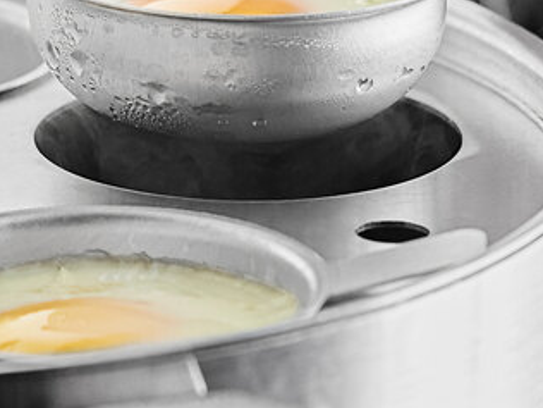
**So how far away from us is the egg white located at <103, 279> in this picture? A rough figure will do.**
Roughly 420 mm.

**Okay, and how long is the circular opening located at <251, 166>? A rough figure will do.**
Roughly 80 mm.

